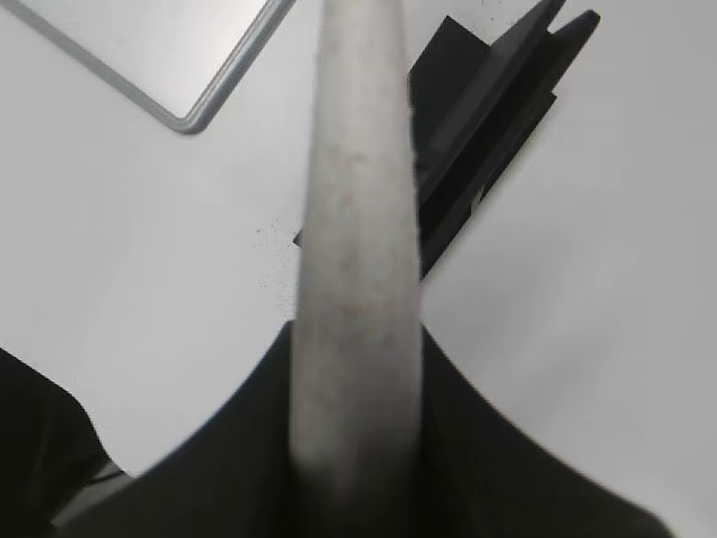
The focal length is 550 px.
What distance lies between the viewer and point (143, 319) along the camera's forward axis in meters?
0.348

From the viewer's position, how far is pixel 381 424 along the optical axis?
0.078m

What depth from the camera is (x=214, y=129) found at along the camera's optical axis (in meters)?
0.325

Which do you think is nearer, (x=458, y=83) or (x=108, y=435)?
(x=458, y=83)

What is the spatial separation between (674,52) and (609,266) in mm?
128

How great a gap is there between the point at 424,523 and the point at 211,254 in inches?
10.95

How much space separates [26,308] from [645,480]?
409 mm

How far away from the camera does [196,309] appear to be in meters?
0.347

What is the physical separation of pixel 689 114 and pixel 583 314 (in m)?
0.132

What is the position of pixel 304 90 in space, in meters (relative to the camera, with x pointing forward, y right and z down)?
(0.321, -0.032, -0.104)

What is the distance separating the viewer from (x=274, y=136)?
0.326m

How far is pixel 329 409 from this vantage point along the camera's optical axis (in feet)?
0.252

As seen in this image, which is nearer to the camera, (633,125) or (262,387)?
(262,387)

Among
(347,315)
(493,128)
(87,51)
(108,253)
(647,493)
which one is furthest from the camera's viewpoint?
(647,493)

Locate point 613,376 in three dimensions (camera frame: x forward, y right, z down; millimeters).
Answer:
(357, 161, 68)

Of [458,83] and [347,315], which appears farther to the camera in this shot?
[458,83]

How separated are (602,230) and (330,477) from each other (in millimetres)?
307

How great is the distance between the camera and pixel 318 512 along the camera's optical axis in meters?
0.078

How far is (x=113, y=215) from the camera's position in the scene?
13.17 inches

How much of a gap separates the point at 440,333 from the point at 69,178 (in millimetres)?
242

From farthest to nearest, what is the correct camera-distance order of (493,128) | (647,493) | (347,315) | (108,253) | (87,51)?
(647,493), (108,253), (87,51), (493,128), (347,315)

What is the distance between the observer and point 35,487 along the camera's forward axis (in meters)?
0.493

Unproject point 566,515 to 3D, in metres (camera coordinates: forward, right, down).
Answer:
(0.058, 0.021, 0.025)
